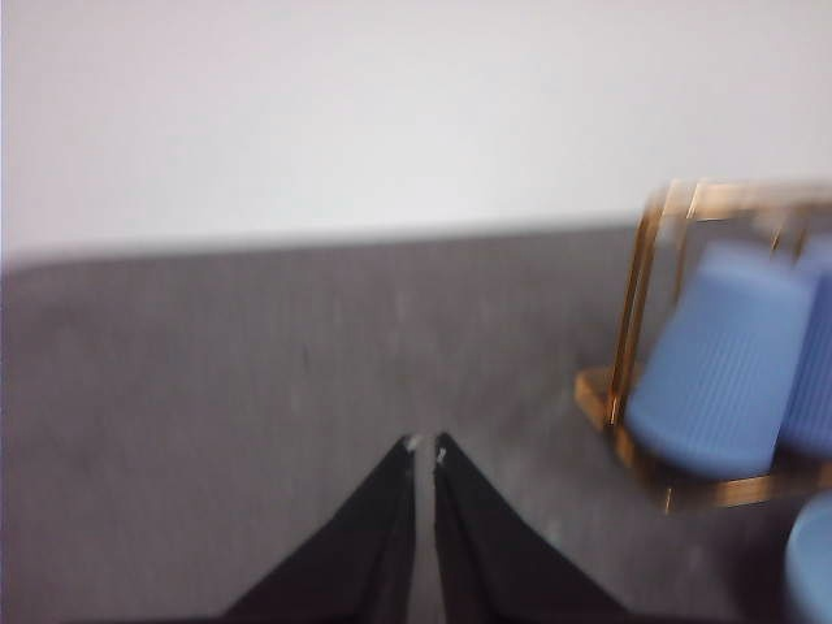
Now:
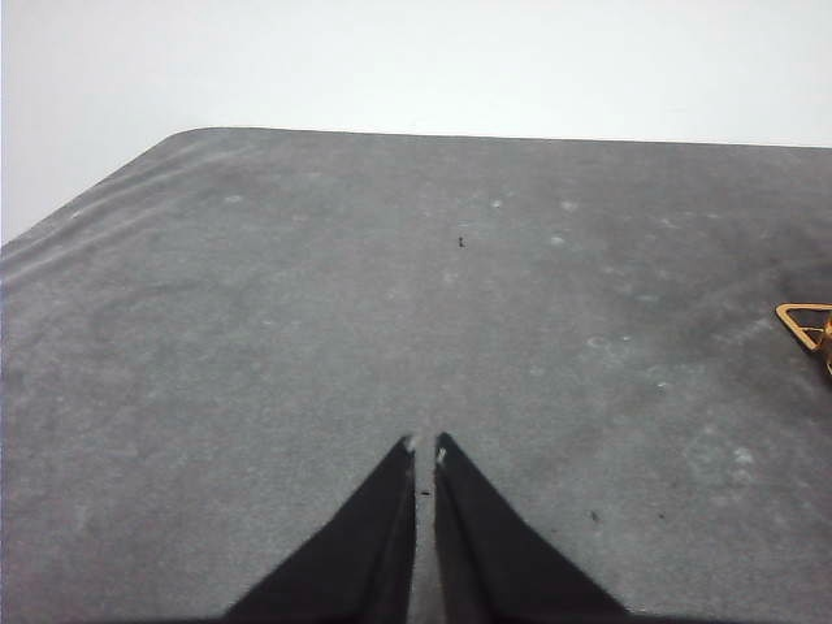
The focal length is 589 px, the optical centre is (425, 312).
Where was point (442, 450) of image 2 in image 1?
on the gripper
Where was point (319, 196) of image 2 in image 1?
[160, 329]
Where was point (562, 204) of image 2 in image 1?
[395, 308]
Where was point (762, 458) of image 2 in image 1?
[570, 532]
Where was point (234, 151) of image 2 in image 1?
[64, 287]
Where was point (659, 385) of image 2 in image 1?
hidden
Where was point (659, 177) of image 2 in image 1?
[477, 267]
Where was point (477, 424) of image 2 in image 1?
hidden
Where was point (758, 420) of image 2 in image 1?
[565, 496]
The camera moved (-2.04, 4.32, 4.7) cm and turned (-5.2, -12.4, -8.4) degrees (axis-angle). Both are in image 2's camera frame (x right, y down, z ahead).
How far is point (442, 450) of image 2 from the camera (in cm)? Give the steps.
Match in image 1: it moves with the camera, so can't triangulate
Depth by eye: about 11.1 cm
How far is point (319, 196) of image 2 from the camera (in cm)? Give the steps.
Match in image 1: (160, 329)
Lens distortion: small
Corrected for the turn = (160, 329) rotated by (5.2, 12.4, 8.4) degrees = (305, 249)
Parallax in y = 249 - 196 = 53 px
Pixels from centre = 249 - 312 = -63 px
Depth = (focal length * move down - pixels from centre * move ahead) / parallax = (589 * 4.32 - (-63) * 4.7) / 53 = (2544.48 - (-296.1)) / 53 = 2840.58 / 53 = 53.6 cm
